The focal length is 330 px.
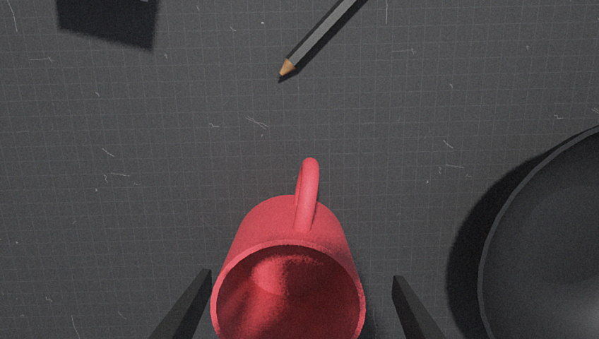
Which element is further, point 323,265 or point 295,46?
point 323,265

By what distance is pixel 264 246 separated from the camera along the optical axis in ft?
0.56

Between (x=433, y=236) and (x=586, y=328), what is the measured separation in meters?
0.14

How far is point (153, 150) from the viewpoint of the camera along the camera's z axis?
0.24 metres

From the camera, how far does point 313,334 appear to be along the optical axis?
0.21 meters

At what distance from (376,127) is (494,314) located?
6.16 inches

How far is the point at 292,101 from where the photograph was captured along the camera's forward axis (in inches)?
9.00

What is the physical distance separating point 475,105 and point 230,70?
0.559ft

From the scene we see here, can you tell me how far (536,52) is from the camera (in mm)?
223

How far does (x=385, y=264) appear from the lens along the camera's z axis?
10.14 inches

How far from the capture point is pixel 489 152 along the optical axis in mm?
238

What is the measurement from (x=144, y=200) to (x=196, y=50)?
0.11 metres

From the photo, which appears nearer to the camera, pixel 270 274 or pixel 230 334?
pixel 230 334

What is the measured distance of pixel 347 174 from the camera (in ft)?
0.79

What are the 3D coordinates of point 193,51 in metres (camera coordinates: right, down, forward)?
(-0.070, -0.079, 0.221)

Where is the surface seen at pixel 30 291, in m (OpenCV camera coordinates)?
(-0.211, 0.095, 0.260)
